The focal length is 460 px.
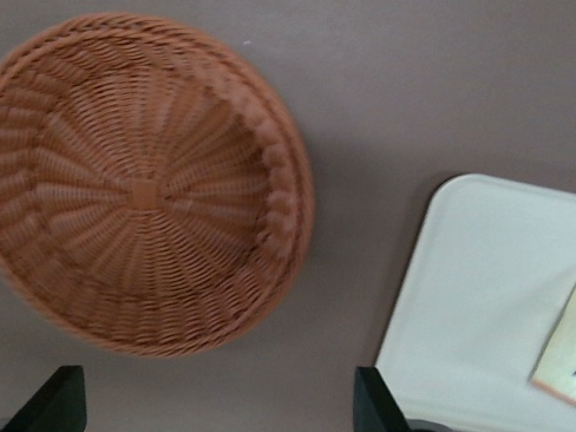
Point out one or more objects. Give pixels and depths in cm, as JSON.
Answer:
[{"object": "tray", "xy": [478, 293], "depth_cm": 44.9}]

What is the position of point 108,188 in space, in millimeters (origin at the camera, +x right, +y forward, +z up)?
(-166, 412, 26)

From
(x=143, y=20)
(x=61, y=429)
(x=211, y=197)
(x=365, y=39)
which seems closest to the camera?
(x=61, y=429)

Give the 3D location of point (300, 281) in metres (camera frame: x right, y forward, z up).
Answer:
(0.012, 0.449, -0.064)

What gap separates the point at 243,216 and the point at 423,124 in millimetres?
175

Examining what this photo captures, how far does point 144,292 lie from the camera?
43.8cm

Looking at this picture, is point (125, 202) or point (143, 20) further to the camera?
point (125, 202)

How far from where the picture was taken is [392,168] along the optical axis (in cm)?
41.5

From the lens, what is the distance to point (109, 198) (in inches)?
16.31

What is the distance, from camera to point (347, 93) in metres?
0.396

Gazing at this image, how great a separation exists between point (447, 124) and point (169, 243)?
0.887ft

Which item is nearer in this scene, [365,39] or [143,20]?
[143,20]

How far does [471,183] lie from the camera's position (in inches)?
16.41

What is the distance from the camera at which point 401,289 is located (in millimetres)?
449

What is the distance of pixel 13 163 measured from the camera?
0.388m

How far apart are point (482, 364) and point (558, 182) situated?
0.193 meters

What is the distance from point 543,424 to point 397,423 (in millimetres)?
479

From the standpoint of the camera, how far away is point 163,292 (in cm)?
43.8
